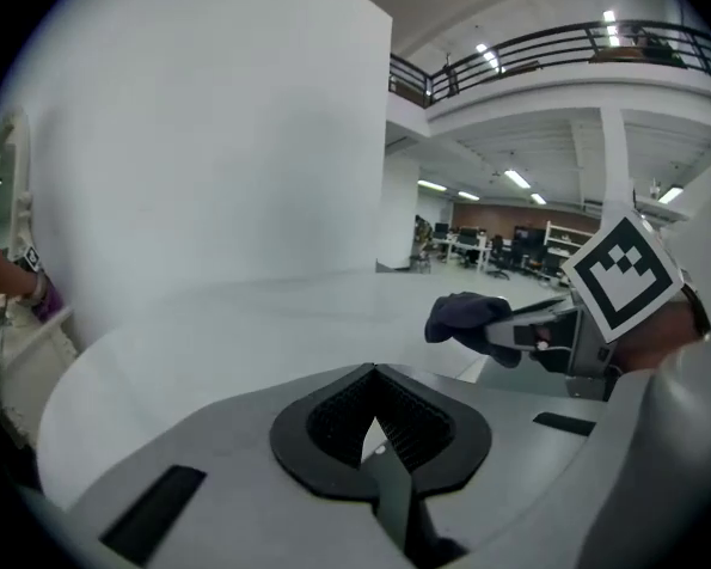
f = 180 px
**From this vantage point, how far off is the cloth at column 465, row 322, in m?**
0.179 m

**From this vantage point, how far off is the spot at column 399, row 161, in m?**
3.429 m

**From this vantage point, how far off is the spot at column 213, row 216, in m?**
0.439 m

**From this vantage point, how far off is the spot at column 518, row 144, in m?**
1.842 m

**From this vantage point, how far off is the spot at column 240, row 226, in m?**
0.484 m

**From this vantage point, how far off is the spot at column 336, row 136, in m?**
0.502 m

